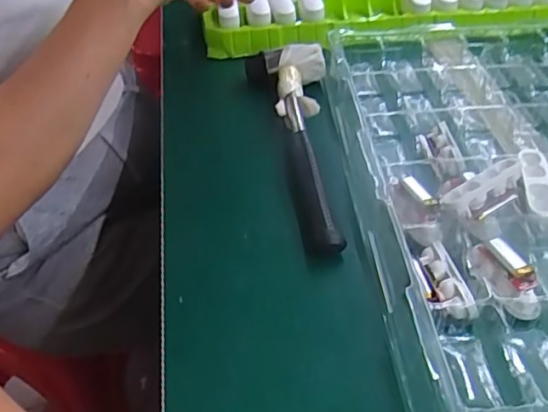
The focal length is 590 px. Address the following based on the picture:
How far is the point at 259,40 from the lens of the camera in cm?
63.1

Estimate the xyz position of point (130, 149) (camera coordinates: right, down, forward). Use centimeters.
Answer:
(-15.5, -6.1, 63.4)

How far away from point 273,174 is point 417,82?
7.01 inches

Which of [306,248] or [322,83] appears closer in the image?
[306,248]

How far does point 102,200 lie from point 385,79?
0.310 m

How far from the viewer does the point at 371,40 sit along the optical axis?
616 mm

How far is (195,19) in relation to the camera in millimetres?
702

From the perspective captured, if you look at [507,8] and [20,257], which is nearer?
[20,257]

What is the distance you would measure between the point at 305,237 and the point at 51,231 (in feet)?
0.940

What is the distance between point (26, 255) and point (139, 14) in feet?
0.915

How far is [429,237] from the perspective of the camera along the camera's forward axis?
0.421 meters

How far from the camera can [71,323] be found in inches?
25.44

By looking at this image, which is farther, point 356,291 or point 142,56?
point 142,56

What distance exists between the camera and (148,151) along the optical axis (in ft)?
2.125

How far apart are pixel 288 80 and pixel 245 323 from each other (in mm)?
252

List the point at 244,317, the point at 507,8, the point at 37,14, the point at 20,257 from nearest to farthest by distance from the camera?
the point at 244,317 < the point at 37,14 < the point at 20,257 < the point at 507,8

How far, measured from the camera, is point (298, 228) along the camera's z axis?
0.438m

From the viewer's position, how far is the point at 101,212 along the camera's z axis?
0.612m

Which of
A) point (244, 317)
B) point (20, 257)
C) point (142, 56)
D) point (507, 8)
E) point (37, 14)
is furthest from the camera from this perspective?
point (142, 56)

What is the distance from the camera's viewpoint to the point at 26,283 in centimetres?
59.6

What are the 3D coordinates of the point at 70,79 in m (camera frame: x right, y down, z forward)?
(-0.147, -0.091, 0.422)

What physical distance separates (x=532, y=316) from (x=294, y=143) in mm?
234

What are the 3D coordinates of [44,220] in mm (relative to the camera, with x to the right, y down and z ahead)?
(-226, 15, 578)
